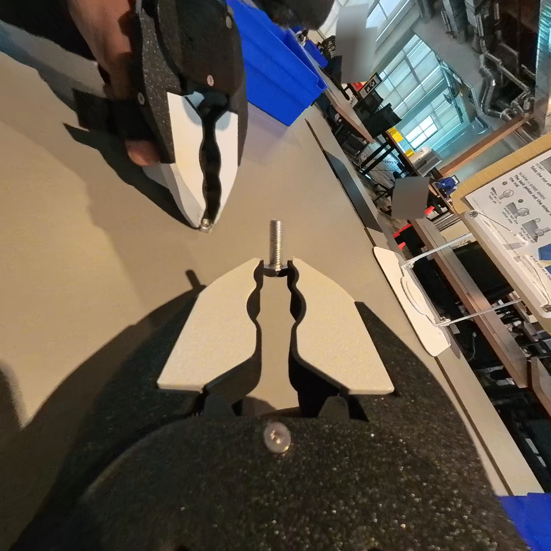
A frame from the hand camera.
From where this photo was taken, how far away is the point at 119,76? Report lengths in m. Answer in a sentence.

Relative to the camera, the point at 119,76 sits at a depth of 0.147 m.

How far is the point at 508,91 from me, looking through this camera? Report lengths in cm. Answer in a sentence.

The camera sees the point at 508,91 at a depth of 497.9 cm.

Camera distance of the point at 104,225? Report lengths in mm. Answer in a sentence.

The point at 104,225 sits 158 mm from the camera.

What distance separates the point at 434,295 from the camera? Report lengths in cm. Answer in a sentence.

In camera coordinates, the point at 434,295 has a depth of 187.3 cm.

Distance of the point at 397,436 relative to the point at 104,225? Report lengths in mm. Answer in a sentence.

The real-world distance between the point at 104,225 and the point at 397,436 is approximately 192 mm.

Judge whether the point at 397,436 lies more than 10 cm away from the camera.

no

